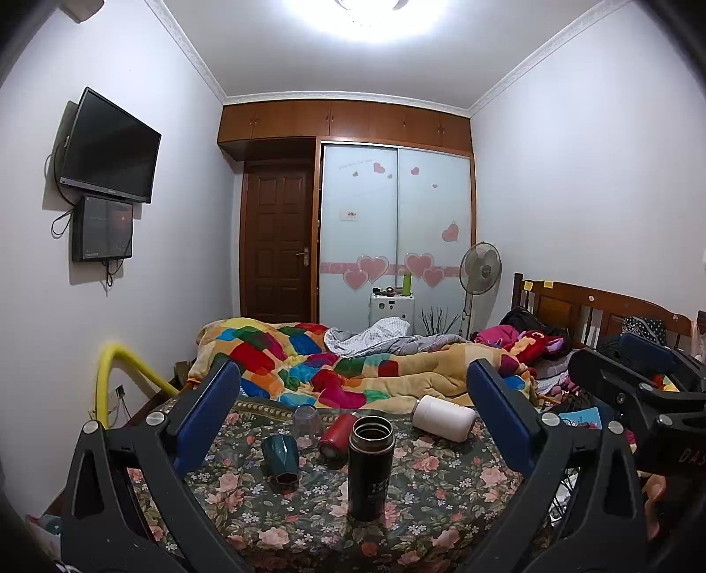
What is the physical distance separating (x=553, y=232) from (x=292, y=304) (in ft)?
8.72

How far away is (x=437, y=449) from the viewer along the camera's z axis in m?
0.49

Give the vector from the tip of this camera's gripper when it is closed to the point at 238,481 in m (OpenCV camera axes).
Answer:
(-0.222, 0.345, 0.251)

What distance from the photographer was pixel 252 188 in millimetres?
2869

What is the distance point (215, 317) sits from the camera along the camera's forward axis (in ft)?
8.19

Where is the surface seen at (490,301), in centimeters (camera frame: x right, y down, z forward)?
(122.1, 15.4, 220.1)

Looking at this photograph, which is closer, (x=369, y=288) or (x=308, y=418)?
(x=308, y=418)

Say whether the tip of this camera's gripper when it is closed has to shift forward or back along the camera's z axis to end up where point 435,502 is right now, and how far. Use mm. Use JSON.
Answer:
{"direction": "forward", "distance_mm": 216}

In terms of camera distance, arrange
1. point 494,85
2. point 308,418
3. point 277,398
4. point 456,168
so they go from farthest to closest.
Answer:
point 456,168
point 494,85
point 277,398
point 308,418

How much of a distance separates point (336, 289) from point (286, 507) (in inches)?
85.00

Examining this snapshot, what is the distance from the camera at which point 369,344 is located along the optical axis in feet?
4.20

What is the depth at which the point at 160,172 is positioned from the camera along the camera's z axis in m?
1.33

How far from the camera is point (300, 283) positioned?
303.2 centimetres

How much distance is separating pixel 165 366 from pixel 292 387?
47.30 inches

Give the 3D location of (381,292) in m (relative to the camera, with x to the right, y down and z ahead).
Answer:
(0.235, 0.067, 2.273)

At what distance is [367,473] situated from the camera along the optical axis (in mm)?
293

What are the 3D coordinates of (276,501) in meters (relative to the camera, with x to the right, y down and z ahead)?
(-0.136, 0.383, 0.348)

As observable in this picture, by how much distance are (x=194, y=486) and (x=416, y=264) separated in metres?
2.38

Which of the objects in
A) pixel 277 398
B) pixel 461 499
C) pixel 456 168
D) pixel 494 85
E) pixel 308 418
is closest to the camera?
pixel 461 499

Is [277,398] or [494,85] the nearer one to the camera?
[277,398]

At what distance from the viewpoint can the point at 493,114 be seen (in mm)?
1869

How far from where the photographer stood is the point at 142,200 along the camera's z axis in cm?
111.8

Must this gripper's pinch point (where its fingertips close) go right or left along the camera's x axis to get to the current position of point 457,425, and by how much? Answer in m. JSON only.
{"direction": "right", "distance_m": 0.220}

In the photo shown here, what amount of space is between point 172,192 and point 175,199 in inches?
2.37

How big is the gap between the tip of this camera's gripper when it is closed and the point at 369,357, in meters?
1.01

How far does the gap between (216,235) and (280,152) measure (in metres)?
1.12

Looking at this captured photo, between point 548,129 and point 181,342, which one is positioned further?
point 181,342
